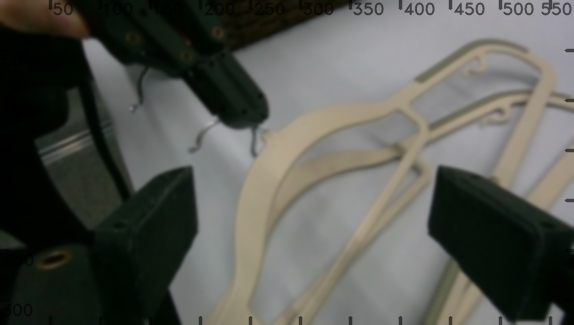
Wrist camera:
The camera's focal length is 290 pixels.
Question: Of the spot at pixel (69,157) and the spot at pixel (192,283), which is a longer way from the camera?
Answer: The spot at pixel (69,157)

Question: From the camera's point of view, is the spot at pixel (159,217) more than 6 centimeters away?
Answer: Yes

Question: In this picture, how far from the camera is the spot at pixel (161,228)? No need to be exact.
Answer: 7 centimeters

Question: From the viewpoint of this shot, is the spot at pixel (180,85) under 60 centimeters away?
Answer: Yes

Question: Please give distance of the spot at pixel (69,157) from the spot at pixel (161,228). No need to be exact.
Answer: 139 centimeters

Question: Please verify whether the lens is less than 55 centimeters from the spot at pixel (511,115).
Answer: Yes

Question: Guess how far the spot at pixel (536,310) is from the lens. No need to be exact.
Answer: 7 centimeters

